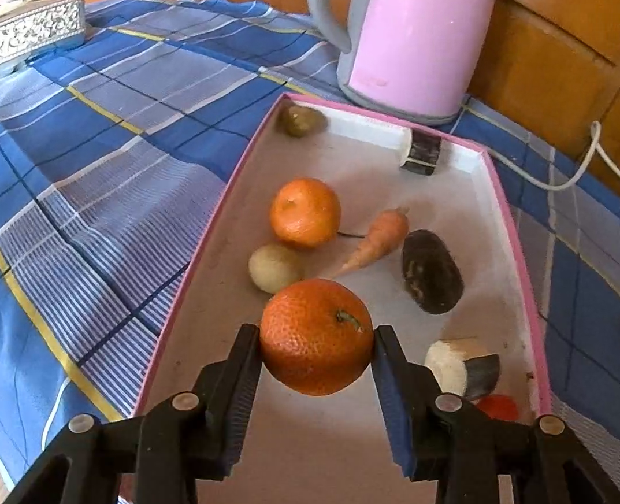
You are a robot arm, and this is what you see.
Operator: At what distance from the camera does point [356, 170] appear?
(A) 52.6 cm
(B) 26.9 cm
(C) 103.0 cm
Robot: B
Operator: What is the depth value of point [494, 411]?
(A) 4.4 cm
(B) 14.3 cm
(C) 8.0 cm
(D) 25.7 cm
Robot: B
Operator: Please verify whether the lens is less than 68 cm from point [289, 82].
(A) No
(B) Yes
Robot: B
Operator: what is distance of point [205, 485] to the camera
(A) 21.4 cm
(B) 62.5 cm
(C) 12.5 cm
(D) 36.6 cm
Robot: C
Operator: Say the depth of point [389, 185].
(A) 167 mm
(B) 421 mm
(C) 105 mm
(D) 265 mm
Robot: D
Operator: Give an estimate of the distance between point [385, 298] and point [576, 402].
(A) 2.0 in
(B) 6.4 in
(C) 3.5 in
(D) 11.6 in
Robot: B
